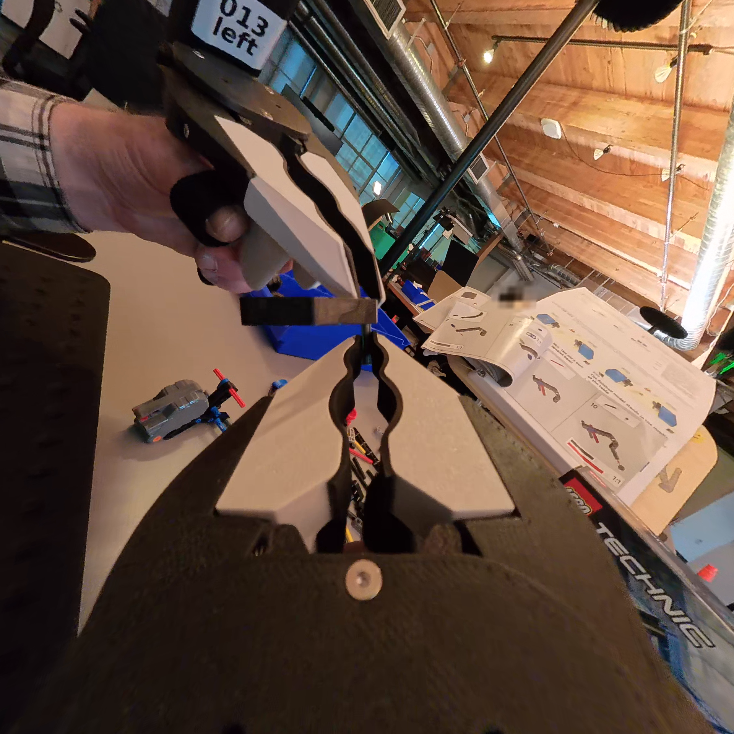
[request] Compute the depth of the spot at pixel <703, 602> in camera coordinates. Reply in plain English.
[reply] I'd say 22.3 cm.
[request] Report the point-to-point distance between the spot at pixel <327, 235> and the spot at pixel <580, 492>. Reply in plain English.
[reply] Roughly 31.1 cm in a straight line.
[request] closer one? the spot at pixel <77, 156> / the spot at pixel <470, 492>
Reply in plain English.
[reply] The spot at pixel <470, 492> is closer to the camera.
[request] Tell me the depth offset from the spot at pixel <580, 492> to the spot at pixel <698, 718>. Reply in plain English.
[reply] -24.2 cm.
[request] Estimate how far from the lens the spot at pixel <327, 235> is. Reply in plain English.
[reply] It's about 13.1 cm away.
